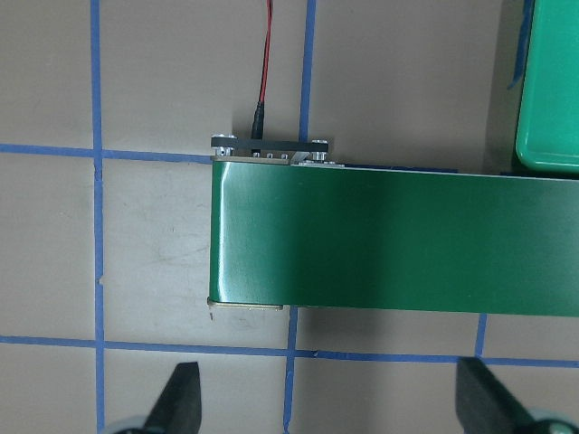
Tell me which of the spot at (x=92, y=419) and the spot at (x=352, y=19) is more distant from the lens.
The spot at (x=92, y=419), by depth.
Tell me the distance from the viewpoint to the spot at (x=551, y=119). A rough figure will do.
I'd estimate 0.50 meters.
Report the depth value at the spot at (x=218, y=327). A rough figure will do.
Roughly 0.53 meters.
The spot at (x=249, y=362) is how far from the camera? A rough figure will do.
Around 0.54 meters.
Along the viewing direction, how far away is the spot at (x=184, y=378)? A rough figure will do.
0.13 meters, roughly.
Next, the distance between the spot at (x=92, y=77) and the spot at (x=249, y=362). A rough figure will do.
Approximately 0.39 meters.
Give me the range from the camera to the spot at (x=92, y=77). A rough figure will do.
0.48 meters from the camera.
